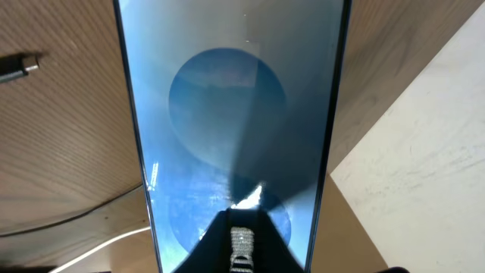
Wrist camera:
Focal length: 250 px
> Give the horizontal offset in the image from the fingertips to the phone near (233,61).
0.3 cm left.
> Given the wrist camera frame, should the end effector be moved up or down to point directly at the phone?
Needs to go up.
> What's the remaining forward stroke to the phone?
1.7 cm along the approach axis.
